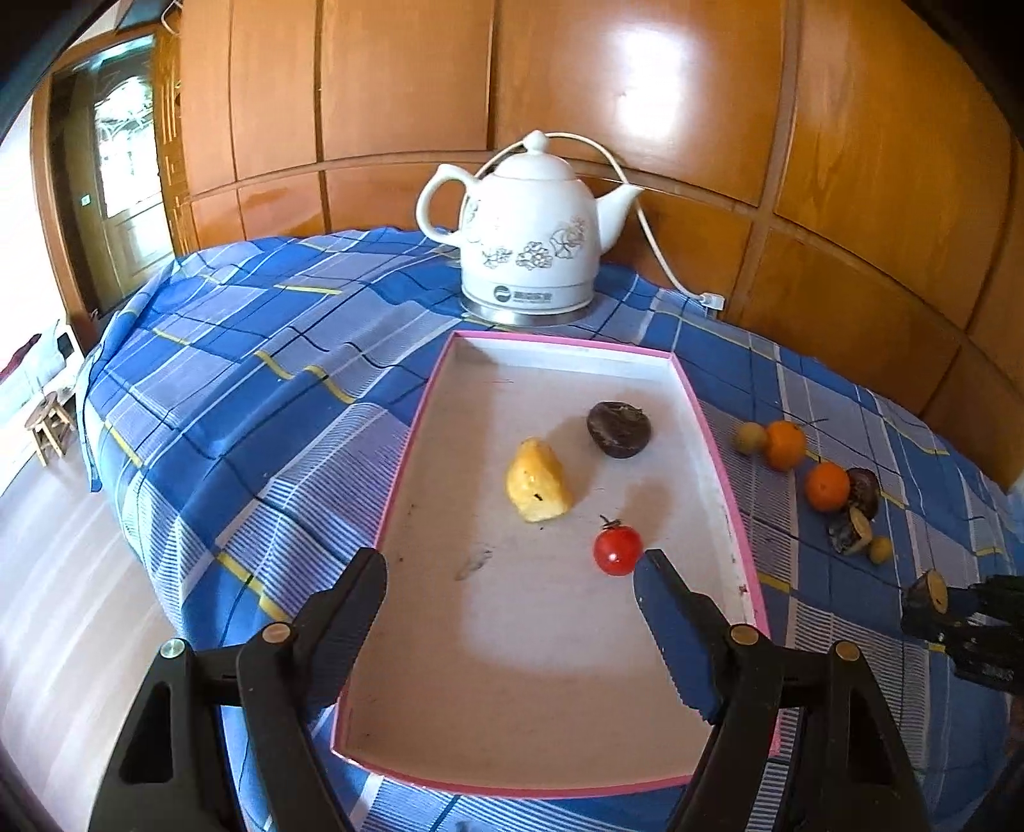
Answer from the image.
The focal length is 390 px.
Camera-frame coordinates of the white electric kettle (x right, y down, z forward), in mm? 21, -190, 324
